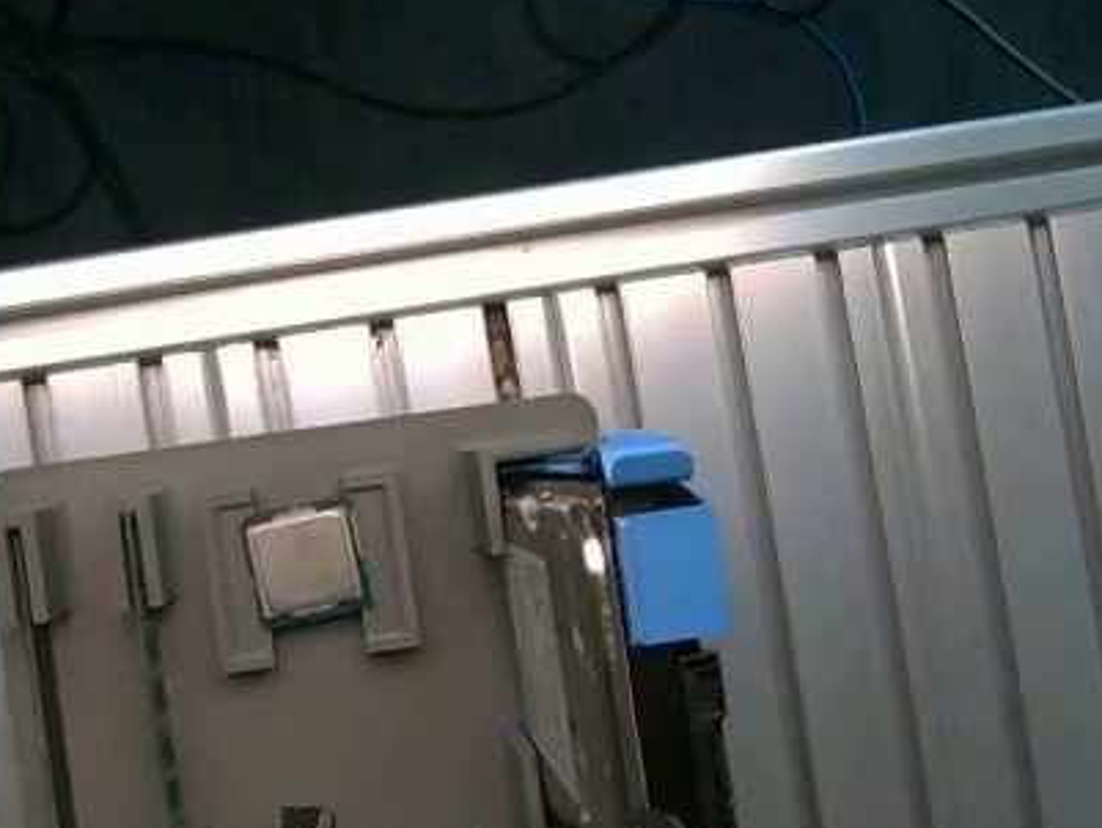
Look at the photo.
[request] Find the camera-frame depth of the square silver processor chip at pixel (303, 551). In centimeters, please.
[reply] 35.0 centimeters
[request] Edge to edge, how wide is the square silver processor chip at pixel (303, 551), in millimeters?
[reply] 33 millimeters
